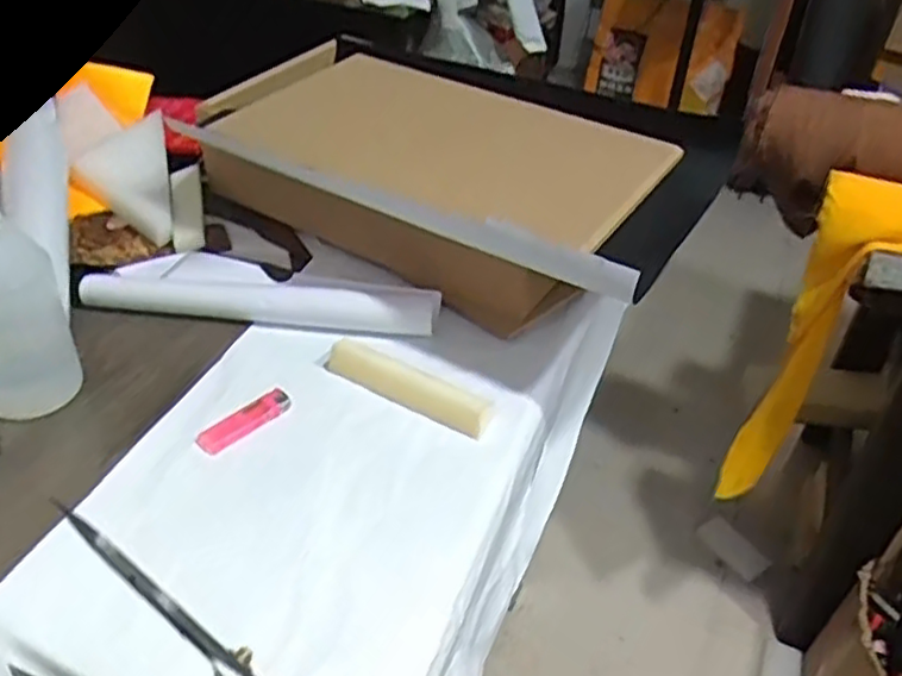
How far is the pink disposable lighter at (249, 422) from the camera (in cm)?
62.5
